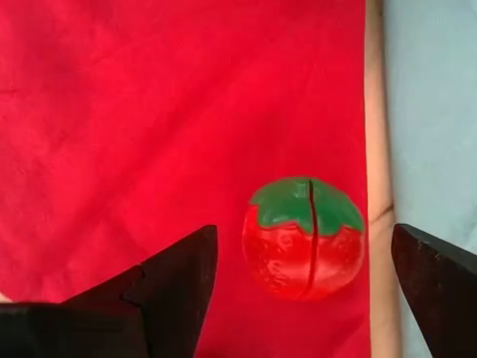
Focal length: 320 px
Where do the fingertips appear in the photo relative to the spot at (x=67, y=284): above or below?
above

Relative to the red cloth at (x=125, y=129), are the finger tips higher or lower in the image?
lower

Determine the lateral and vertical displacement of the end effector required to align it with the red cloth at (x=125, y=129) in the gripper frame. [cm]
left 7.3 centimetres, up 2.9 centimetres

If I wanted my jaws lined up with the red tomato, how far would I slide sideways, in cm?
right 0.2 centimetres

